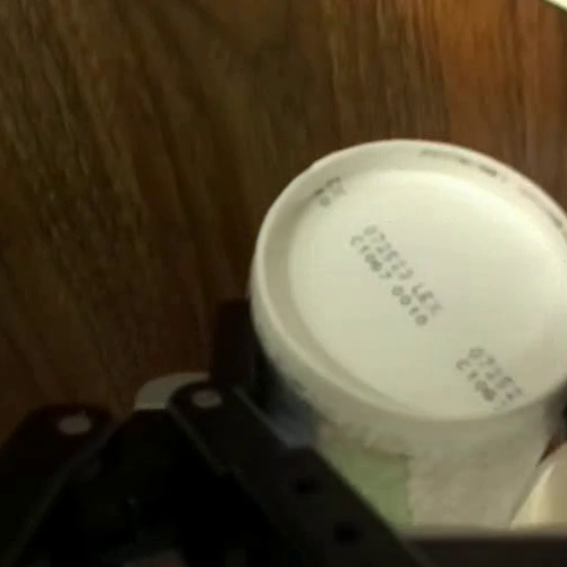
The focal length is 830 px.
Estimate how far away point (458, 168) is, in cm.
15.9
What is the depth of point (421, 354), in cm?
13.4
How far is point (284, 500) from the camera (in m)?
0.093
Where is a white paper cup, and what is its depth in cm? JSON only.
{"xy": [425, 284], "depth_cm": 14.3}
